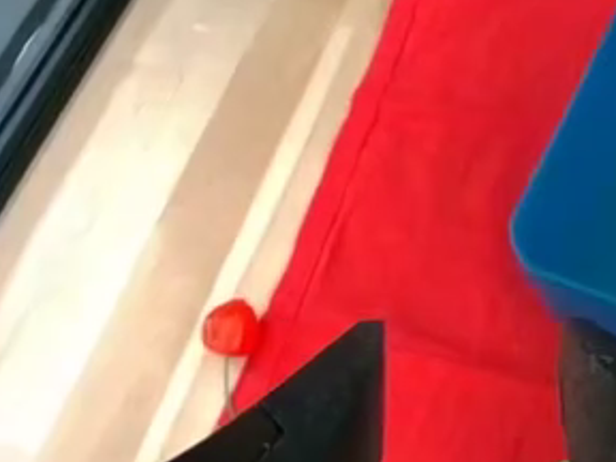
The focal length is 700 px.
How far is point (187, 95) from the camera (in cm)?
38.2
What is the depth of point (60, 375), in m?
0.313
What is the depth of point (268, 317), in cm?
30.4
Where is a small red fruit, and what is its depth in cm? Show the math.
Location: (232, 328)
Opposite edges: (202, 328), (259, 328)
Apparent size = 259 - 202 = 57 px
Actual size ≈ 2.4 cm
Distance = focal length × actual size / apparent size = 700 × 2.4 / 57 = 29.5 cm
